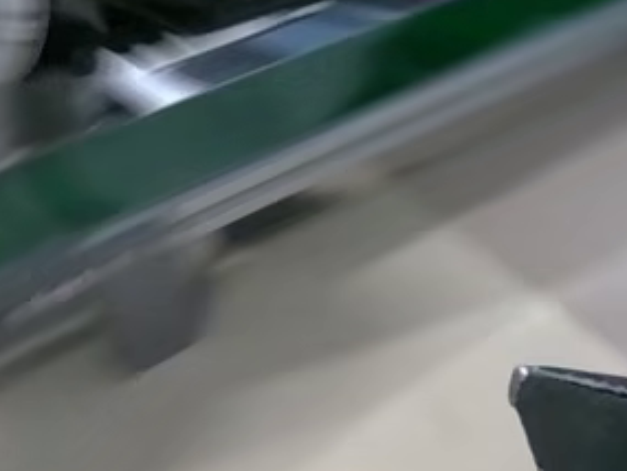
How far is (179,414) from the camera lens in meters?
0.33

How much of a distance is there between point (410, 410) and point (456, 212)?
5.86 inches

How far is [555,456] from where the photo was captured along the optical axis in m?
0.10

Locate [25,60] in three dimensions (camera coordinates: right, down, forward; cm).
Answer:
(-10.5, -6.4, 31.6)

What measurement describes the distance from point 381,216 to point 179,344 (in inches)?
5.41

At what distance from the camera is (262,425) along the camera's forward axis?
0.32 meters

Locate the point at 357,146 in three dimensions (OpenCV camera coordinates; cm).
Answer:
(1.8, -3.8, 39.4)

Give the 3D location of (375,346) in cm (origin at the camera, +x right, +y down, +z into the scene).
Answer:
(2.5, 4.6, 36.3)

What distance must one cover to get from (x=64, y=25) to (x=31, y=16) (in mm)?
23

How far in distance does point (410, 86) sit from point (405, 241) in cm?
7.1

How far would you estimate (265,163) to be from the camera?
0.37 meters

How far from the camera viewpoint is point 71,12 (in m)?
0.32

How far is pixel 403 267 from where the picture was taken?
410 mm

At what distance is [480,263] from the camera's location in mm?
413

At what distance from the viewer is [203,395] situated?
0.34m

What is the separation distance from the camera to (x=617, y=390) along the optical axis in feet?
0.29
